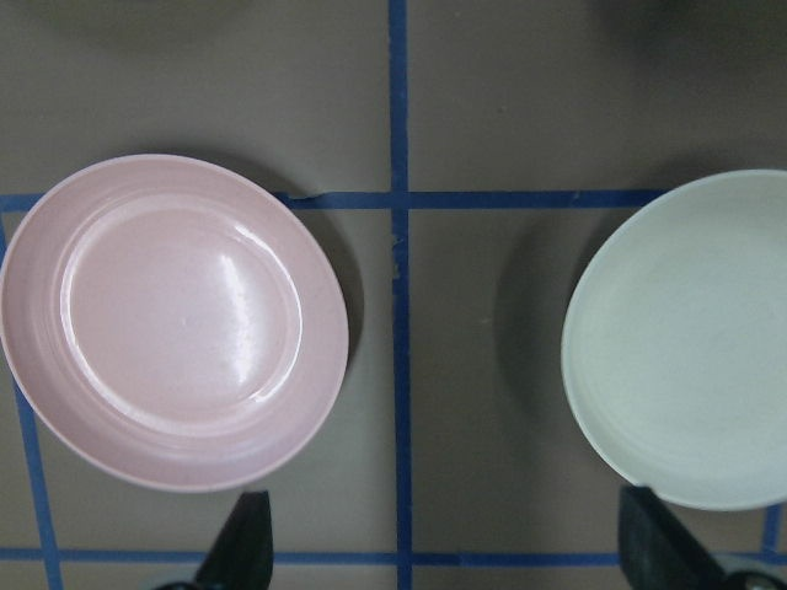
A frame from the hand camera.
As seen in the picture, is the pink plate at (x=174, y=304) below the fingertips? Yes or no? No.
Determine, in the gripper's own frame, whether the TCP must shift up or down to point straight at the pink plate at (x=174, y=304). You'd move up.
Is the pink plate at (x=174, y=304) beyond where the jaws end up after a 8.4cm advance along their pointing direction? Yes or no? Yes.
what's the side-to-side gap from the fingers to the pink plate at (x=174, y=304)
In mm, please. That's 142mm to the left.
